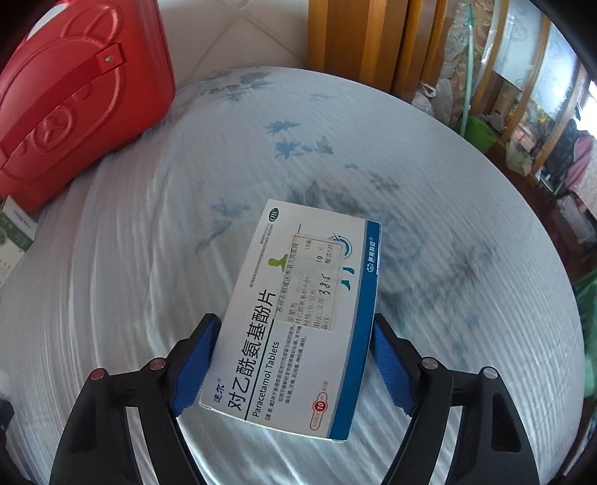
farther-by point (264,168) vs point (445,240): 3cm.
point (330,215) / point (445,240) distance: 9cm.
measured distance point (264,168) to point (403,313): 15cm.
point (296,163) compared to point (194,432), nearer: Point (194,432).
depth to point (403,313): 12cm.
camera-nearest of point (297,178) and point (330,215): Point (330,215).
